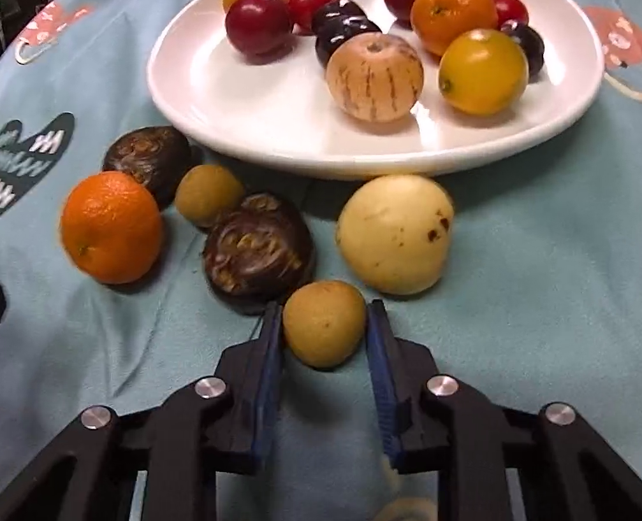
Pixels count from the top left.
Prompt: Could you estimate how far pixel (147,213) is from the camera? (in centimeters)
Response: 13.8 centimeters or so.

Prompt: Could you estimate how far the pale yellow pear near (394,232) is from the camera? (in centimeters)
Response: 11.0 centimeters or so.

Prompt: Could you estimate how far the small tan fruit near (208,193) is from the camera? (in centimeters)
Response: 14.5 centimeters or so.

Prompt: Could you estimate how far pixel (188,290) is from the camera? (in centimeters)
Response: 14.5 centimeters or so.

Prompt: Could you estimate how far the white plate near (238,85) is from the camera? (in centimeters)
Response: 19.8 centimeters or so.

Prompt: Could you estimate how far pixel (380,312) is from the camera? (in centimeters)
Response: 11.3 centimeters or so.

